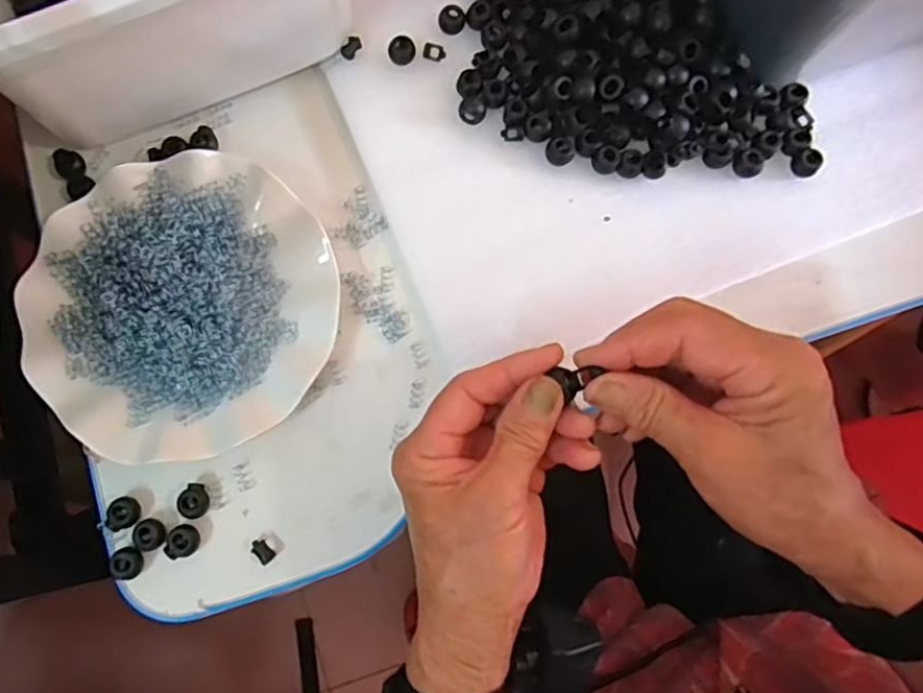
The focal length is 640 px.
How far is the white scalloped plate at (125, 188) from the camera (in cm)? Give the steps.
Edge pixels: (14, 306), (339, 306)
Physical size ≈ 19.4 cm
Size in the image = 339 - 14 = 325 px
Depth = focal length × physical size / size in the image = 640 × 19.4 / 325 = 38.2 cm
